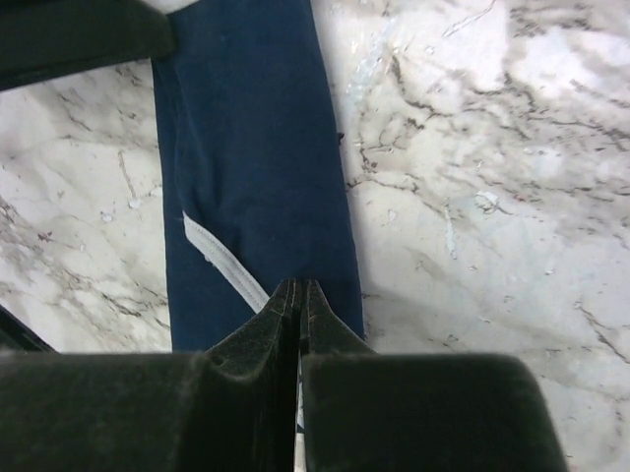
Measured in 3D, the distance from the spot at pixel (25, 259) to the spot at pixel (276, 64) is 21.8 cm.
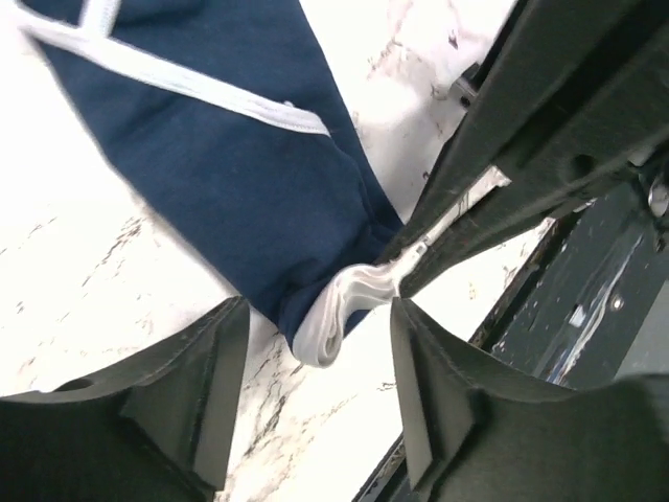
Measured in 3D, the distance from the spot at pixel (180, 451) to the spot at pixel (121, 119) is 11.6 cm.
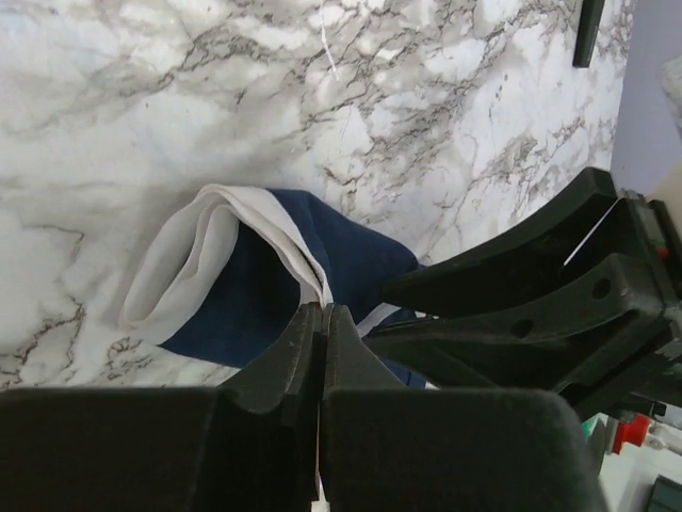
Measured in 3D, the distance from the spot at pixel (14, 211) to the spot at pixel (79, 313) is 4.1 cm.
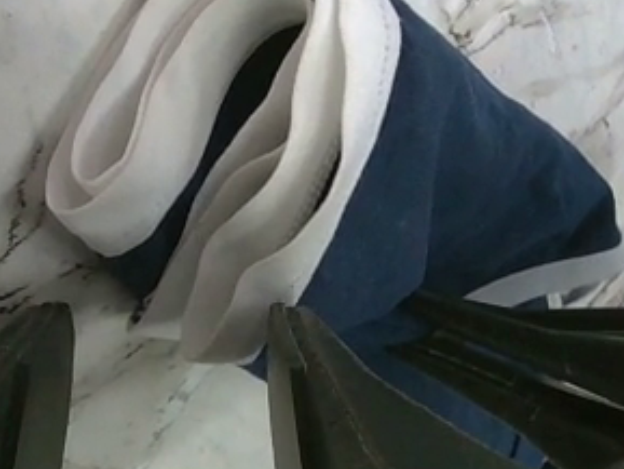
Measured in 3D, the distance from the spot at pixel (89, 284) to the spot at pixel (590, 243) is 14.8 cm.
